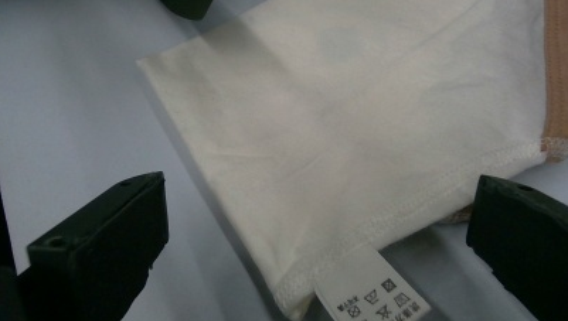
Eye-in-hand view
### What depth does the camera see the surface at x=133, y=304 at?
Roughly 0.108 metres

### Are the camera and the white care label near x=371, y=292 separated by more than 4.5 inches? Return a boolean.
False

